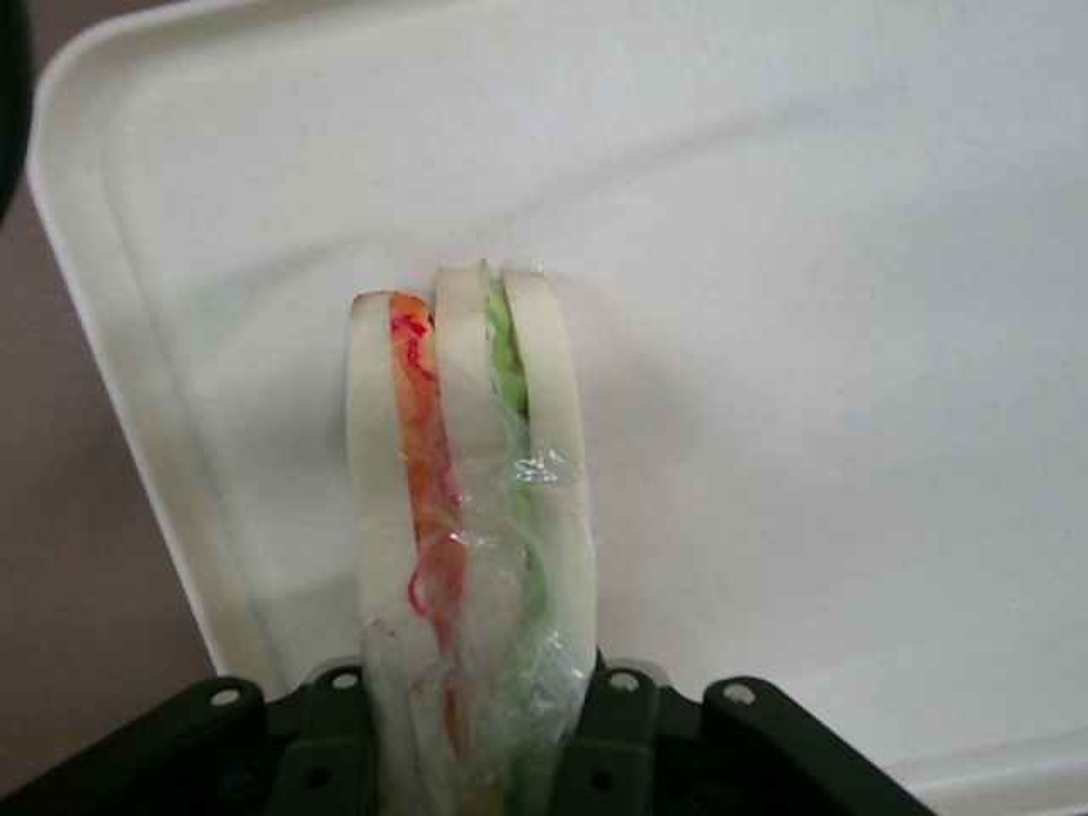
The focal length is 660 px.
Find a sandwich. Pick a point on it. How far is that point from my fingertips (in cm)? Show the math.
Where the fingertips would meet: pixel (499, 628), depth: about 16.3 cm
Sandwich: pixel (468, 512), depth: about 12.1 cm
Forward = object depth - fingertip depth = 12.1 - 16.3 = -4.2 cm
Right of the fingertips: about -0.3 cm
Down from the fingertips: about -3.5 cm
Distance = sqrt(forward^2 + right^2 + down^2) = sqrt((-4.2)^2 + (-0.3)^2 + (-3.5)^2) = 5.5 cm
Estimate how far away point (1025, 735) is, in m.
0.20
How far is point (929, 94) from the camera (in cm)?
16.2
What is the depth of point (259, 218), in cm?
16.7
